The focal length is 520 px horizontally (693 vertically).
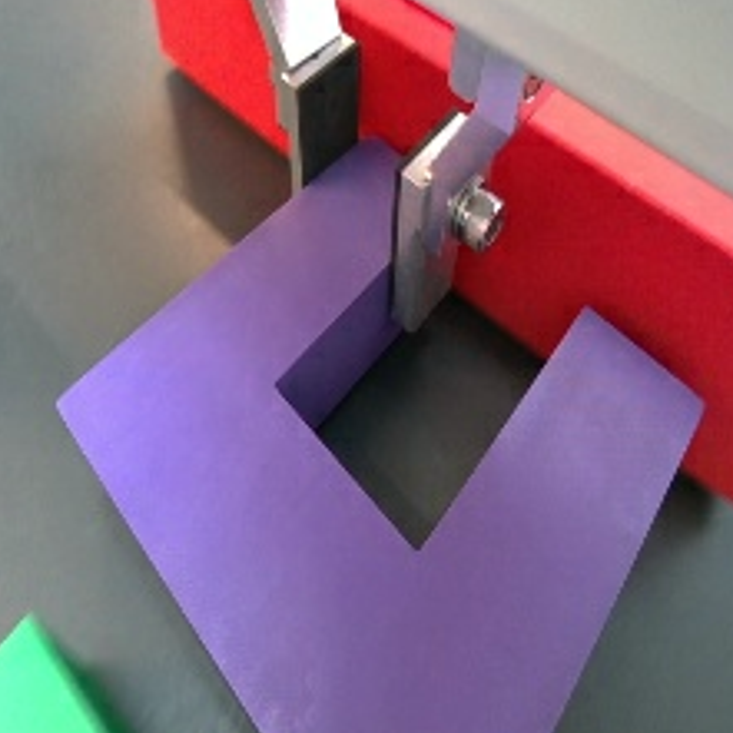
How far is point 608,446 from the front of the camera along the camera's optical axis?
0.402 feet

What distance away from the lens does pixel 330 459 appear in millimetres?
114

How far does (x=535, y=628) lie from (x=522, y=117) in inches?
3.36

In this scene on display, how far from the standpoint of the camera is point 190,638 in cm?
11.7

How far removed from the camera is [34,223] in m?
0.17

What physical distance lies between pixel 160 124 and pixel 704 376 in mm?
187

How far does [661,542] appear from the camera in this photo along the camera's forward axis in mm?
140

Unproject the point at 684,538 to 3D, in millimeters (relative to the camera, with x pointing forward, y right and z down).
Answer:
(141, 85, 34)

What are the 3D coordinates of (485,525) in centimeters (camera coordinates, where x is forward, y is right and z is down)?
(11.1, 2.5, 2.5)

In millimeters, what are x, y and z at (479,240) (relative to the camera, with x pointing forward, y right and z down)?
(130, 28, -24)

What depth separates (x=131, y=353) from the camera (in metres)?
0.12

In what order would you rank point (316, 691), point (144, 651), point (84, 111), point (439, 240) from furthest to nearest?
point (84, 111) > point (439, 240) > point (144, 651) > point (316, 691)

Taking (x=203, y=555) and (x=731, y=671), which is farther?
(x=731, y=671)

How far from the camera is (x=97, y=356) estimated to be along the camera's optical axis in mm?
146

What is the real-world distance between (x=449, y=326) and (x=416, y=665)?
0.283ft

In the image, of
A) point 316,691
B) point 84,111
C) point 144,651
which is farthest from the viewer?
point 84,111

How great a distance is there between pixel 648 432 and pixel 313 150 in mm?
106

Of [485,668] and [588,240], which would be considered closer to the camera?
[485,668]

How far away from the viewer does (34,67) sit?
201mm

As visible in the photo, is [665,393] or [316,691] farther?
[665,393]

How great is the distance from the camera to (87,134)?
0.19 meters

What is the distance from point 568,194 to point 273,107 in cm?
10.4

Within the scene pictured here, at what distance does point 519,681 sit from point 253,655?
4.9 centimetres
